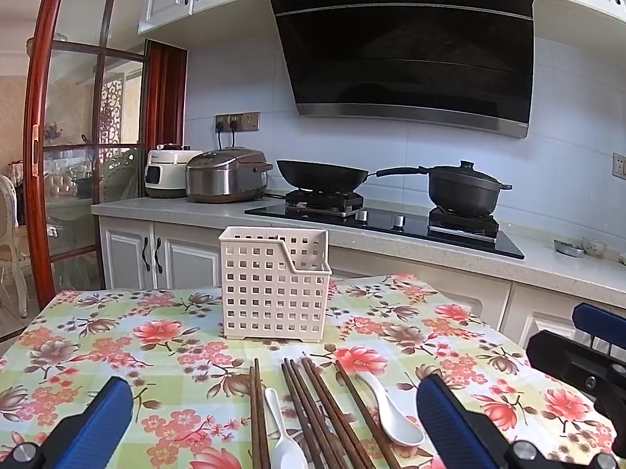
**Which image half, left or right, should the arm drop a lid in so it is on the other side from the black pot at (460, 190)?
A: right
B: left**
B

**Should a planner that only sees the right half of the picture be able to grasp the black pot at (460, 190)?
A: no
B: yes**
B

